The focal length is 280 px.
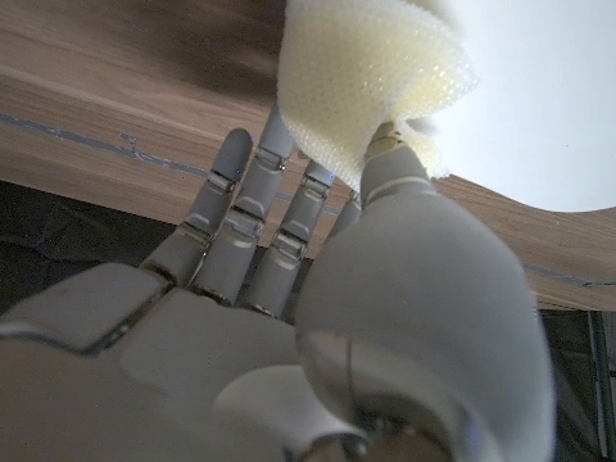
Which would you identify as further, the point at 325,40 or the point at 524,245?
the point at 524,245

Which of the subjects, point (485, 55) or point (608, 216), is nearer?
point (485, 55)

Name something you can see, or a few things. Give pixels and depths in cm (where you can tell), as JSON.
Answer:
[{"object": "plate", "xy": [580, 103]}, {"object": "yellow sponge", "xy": [376, 77], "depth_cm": 9.2}]

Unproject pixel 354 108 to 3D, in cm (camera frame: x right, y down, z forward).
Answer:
(1.5, -3.7, 9.8)

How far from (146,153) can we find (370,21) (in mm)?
259

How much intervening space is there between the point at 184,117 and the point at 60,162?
0.778ft

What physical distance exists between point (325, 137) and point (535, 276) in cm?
49.8

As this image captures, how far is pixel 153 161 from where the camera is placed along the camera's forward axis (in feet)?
0.94

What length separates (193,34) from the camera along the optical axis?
5.67 inches

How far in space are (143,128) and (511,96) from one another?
0.823ft

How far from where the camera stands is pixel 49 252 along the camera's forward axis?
44.7cm

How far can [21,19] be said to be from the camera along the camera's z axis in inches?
5.73

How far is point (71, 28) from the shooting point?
0.485ft

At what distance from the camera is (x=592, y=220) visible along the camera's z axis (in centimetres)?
27.0

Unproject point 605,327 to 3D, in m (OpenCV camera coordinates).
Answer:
(0.793, 0.244, 0.856)

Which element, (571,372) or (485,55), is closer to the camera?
(485,55)

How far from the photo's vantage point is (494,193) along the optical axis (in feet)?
0.84

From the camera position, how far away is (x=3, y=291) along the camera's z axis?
1.360 feet
